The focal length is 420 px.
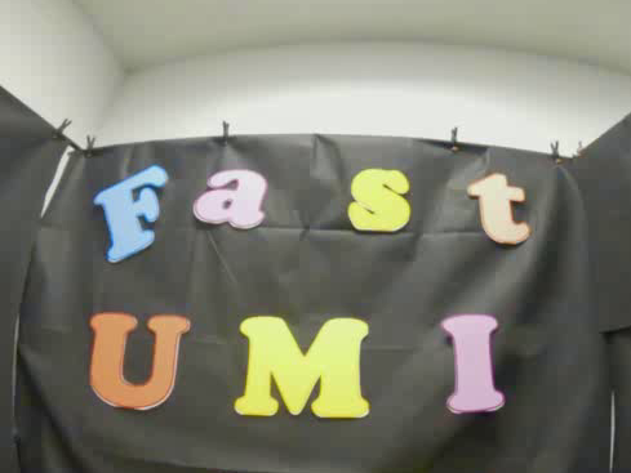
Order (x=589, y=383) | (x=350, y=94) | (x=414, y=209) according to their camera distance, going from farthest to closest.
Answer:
1. (x=350, y=94)
2. (x=414, y=209)
3. (x=589, y=383)

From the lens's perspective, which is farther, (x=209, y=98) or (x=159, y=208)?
(x=209, y=98)

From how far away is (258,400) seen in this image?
1.00 m

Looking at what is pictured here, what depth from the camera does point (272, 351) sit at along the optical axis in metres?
1.07

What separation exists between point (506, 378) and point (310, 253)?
2.242 feet

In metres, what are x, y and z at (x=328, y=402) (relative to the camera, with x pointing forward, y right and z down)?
(0.983, 0.027, 0.475)

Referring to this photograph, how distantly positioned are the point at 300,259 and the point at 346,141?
1.804ft

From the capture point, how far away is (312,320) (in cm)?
111.7

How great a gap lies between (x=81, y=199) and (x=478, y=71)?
207.0cm

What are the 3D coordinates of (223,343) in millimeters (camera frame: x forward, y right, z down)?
(1099, -254, 323)

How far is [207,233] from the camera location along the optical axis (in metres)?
1.30

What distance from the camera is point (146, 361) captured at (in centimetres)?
109.4

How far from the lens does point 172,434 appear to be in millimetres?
966

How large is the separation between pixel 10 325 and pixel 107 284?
412mm

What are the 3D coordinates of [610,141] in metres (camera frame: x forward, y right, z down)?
(1.126, 0.938, -0.431)

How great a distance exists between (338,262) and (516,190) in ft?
2.17

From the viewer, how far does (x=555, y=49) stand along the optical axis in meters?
2.05

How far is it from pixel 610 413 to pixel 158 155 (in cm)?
183.0

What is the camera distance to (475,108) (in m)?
1.93

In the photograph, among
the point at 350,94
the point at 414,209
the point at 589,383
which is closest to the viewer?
the point at 589,383

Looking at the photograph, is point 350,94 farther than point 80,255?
Yes

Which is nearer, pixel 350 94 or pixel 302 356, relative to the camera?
pixel 302 356

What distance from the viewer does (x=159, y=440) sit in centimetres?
95.9
